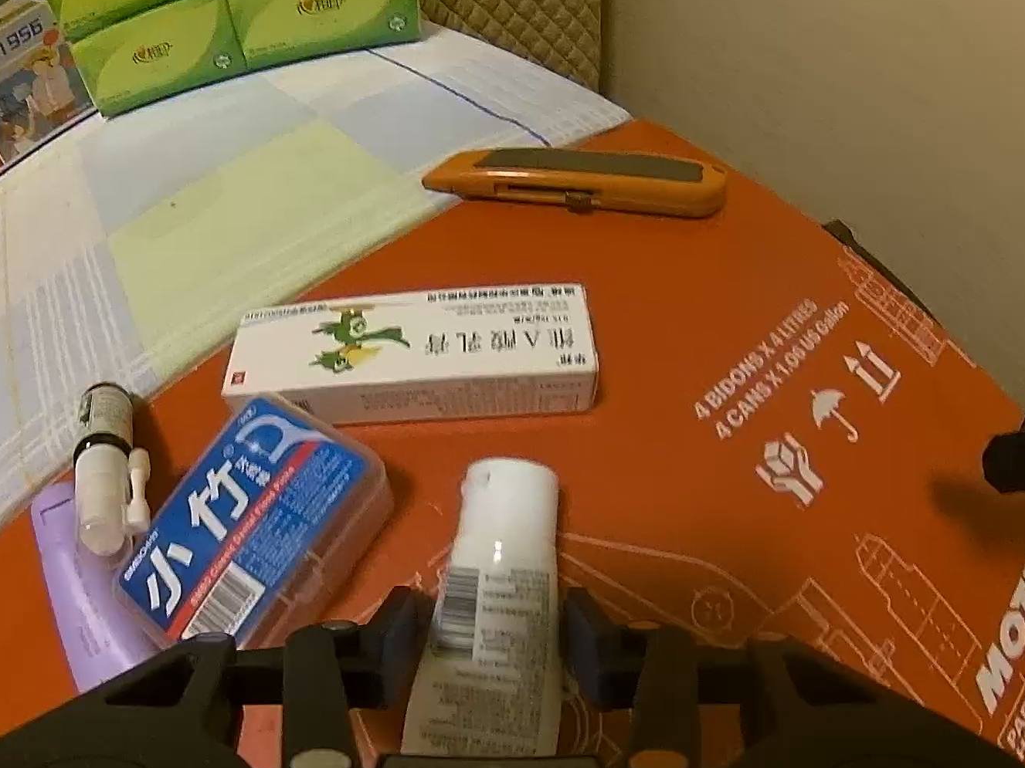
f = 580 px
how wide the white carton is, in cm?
4.5 centimeters
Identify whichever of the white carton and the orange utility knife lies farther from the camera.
the orange utility knife
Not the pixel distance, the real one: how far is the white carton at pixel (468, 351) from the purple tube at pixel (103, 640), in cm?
15.2 centimeters
